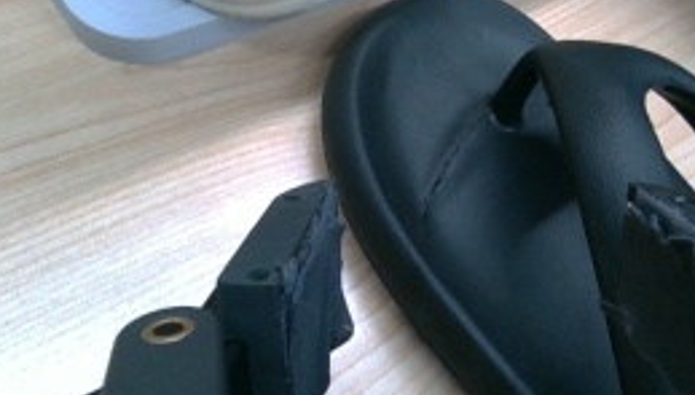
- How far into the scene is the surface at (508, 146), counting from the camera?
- ~7.6 in.
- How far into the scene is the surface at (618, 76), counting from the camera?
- ~6.2 in.
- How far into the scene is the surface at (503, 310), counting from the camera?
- ~6.2 in.
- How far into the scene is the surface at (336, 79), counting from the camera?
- ~7.5 in.
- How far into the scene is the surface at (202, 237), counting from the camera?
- ~7.0 in.
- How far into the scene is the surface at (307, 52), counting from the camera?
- ~8.5 in.
